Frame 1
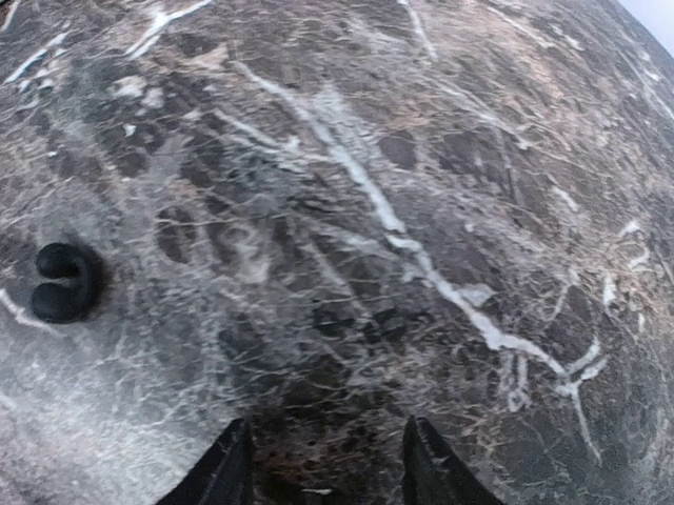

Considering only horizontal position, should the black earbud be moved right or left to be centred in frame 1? right
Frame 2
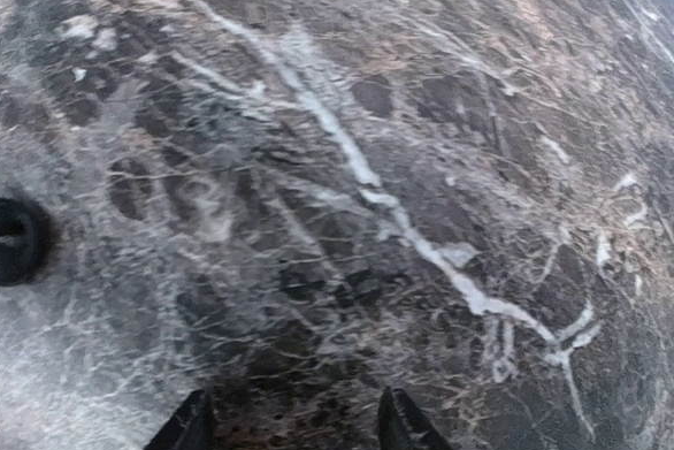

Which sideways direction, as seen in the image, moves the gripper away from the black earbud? right
